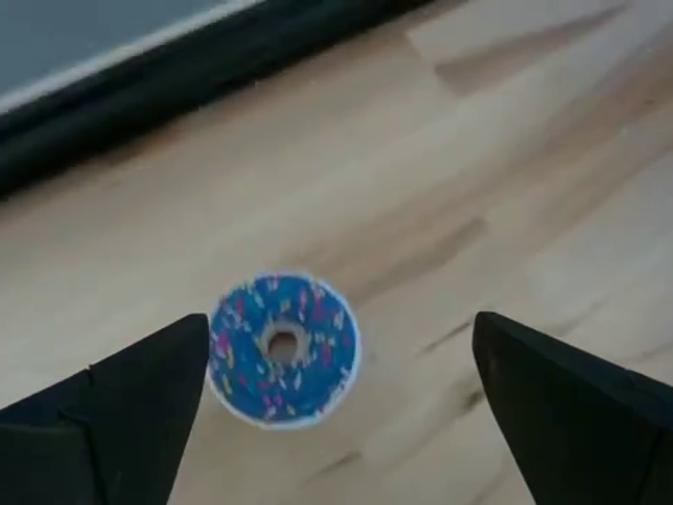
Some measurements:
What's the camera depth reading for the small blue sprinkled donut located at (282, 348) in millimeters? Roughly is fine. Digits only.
129
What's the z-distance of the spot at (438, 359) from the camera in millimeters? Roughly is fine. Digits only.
149
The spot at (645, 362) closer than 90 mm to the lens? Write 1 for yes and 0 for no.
0
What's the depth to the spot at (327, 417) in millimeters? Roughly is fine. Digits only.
140
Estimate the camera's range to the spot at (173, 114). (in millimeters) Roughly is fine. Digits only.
167
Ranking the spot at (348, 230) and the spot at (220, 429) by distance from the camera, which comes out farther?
spot at (348, 230)
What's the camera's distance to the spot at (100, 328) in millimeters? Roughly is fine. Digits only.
141
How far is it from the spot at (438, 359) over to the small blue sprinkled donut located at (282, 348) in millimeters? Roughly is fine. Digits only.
53
